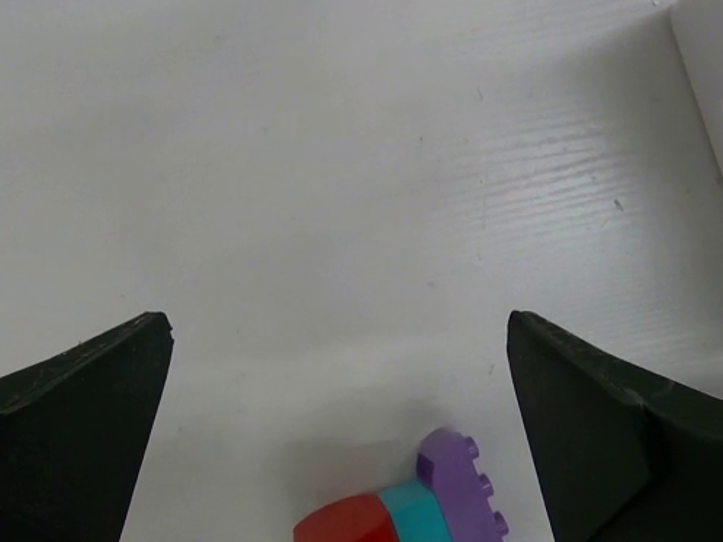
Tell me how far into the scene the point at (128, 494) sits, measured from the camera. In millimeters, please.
126
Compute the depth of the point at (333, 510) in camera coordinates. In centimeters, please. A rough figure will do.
25
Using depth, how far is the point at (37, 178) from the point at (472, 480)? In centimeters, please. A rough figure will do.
26
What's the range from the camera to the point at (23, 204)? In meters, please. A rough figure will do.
0.29
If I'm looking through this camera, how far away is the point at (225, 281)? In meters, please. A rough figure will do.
0.28
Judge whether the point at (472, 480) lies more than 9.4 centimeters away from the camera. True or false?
true
